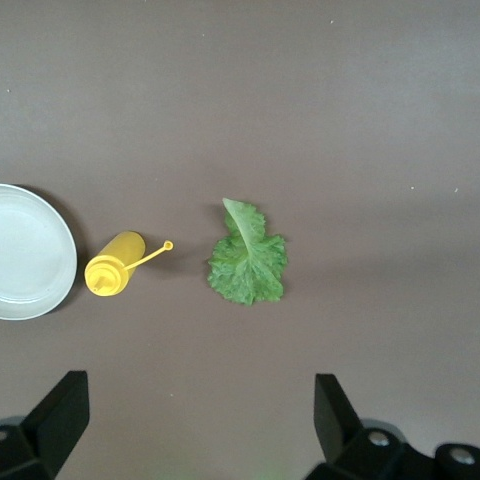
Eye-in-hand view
| end effector to the lettuce leaf at column 249, row 260 axial | 38.5 cm |
| end effector to the yellow squeeze bottle at column 109, row 272 axial | 25.3 cm |
| gripper lateral delta to the yellow squeeze bottle at column 109, row 272 | Left by 11.6 cm |
| the lettuce leaf at column 249, row 260 horizontal side vs hand | Right |
